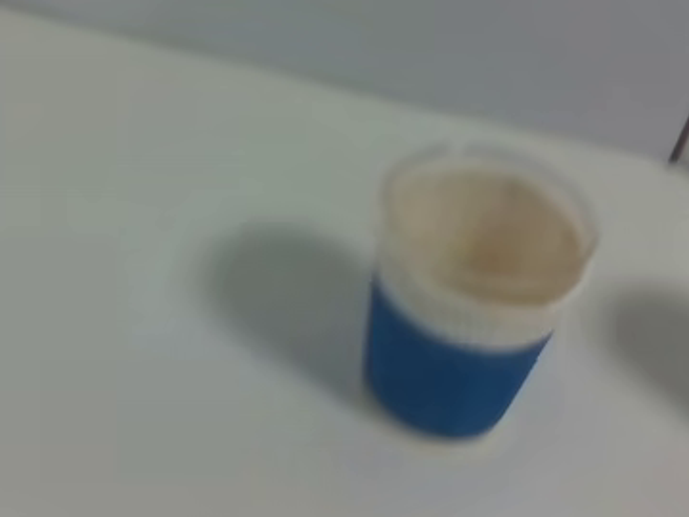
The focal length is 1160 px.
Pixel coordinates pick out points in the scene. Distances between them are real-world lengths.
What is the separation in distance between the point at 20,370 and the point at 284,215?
0.483 feet

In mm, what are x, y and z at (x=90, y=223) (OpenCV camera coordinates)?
(-109, -15, 492)

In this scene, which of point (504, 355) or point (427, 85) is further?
point (427, 85)

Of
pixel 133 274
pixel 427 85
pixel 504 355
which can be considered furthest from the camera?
pixel 427 85

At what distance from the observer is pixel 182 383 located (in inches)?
16.74

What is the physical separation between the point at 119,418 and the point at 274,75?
25.8 cm

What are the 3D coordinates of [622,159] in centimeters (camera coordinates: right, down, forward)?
(13.8, -5.0, 59.7)

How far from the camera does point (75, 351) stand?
42.9 centimetres

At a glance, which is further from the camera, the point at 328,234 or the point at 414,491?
the point at 328,234

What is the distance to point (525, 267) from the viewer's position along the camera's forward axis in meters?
0.390

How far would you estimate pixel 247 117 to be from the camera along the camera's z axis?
0.576m

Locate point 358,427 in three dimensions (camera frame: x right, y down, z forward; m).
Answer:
(0.005, 0.060, 0.423)

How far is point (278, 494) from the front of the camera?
393 mm

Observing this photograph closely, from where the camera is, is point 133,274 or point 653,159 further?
point 653,159

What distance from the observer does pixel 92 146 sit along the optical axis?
0.537 m

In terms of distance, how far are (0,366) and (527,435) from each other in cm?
19.2

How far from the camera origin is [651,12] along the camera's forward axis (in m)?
0.554

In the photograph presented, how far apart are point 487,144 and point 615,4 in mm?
89

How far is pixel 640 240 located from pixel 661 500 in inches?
6.07

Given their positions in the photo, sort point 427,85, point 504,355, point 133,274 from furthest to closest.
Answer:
point 427,85, point 133,274, point 504,355

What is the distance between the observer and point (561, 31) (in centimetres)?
56.6

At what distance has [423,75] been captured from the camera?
594 mm
